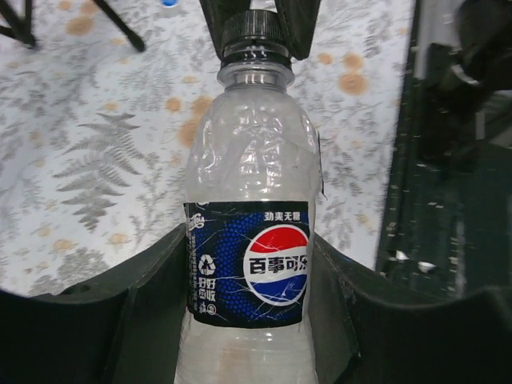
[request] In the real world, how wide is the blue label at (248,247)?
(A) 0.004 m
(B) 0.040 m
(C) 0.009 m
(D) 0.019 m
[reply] B
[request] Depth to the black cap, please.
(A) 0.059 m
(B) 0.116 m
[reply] B
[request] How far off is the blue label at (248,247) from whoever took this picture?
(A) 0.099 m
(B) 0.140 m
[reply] A
